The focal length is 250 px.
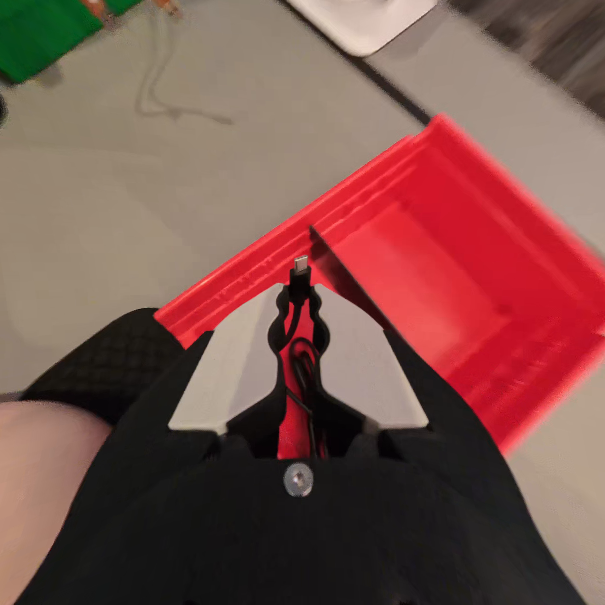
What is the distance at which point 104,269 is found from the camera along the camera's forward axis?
0.289 meters

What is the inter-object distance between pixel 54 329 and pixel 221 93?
35.2 cm

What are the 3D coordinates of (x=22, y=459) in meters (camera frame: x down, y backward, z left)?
(0.113, -0.182, 0.201)

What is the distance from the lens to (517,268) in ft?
0.772

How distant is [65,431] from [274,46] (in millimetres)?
505

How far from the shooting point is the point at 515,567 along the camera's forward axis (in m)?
0.040

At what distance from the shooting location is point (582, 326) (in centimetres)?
20.3

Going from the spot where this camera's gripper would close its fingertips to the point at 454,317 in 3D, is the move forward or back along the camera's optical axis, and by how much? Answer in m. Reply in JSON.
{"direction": "forward", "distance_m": 0.134}

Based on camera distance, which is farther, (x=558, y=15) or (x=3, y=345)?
(x=558, y=15)

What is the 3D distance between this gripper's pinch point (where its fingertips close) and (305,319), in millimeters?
135

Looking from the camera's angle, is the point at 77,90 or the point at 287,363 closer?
the point at 287,363

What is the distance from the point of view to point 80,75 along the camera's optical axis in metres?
0.337

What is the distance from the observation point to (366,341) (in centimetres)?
9.0

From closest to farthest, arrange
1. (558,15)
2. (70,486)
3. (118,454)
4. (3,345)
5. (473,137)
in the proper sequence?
(118,454) → (70,486) → (3,345) → (473,137) → (558,15)

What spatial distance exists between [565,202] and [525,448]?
29.3cm

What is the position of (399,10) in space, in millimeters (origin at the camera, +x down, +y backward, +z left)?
(-416, -361, -138)

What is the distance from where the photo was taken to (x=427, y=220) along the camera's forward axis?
11.27 inches

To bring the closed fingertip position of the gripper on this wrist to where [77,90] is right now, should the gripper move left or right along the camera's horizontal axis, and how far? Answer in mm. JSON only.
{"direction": "left", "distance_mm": 293}

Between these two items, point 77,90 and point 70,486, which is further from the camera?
point 77,90

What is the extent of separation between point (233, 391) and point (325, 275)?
0.218m

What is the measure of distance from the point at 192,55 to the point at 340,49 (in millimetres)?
204

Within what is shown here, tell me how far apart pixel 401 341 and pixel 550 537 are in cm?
32.7

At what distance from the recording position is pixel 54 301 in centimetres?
28.2

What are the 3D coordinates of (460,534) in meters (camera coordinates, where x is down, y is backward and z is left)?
(0.039, -0.043, -0.027)

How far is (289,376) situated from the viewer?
26.7 cm

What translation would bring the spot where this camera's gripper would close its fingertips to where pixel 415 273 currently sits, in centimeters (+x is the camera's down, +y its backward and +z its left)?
(-2.6, -14.3, -13.0)

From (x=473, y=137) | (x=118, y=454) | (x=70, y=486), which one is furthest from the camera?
(x=473, y=137)
